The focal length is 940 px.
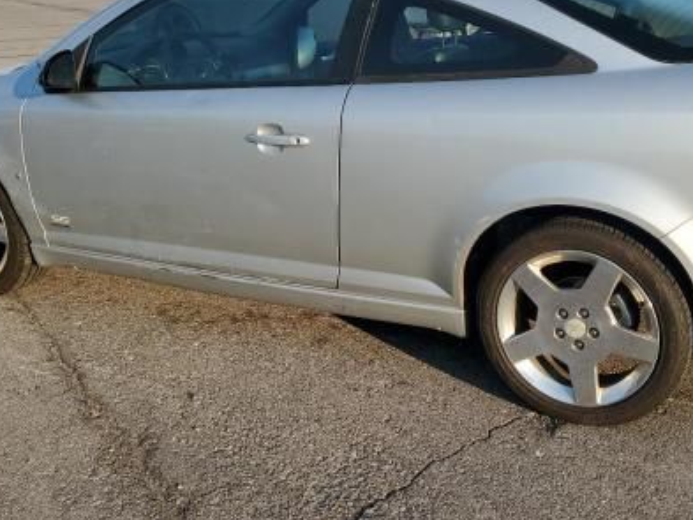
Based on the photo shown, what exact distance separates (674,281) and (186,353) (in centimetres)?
193

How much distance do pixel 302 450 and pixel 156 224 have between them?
1191mm

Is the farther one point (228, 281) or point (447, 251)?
point (228, 281)

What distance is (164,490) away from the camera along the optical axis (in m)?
2.88

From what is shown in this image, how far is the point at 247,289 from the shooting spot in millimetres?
3661

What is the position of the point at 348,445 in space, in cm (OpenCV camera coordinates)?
(1, 59, 308)

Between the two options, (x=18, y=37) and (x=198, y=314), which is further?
(x=18, y=37)

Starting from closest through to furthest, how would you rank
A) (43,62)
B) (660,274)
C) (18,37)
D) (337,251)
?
(660,274) → (337,251) → (43,62) → (18,37)

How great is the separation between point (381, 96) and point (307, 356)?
112 cm

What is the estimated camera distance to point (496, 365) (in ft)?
10.5

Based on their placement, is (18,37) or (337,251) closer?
(337,251)

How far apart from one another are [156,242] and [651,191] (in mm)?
1981

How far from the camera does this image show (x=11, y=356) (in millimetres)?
3861

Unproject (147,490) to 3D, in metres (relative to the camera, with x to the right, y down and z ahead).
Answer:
(-0.58, 0.68, 2.88)

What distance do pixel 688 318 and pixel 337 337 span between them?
1518mm

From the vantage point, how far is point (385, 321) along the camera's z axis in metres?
3.67

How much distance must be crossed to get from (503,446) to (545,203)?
2.58ft

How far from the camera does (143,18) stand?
151 inches

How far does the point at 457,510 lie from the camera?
2.69 meters

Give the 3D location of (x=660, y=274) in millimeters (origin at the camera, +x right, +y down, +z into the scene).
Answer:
(948, 44, 2792)

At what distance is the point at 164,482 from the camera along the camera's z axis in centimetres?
292

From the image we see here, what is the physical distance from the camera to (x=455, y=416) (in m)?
3.20

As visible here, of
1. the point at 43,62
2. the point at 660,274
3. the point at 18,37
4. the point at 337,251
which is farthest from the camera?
the point at 18,37
